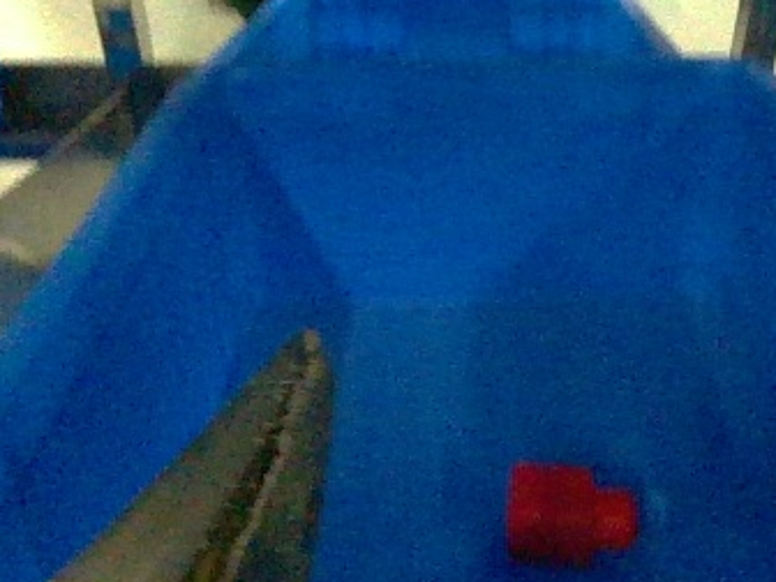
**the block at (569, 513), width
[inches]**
1.6

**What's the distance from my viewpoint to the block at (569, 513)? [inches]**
16.1

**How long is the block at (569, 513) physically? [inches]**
2.4

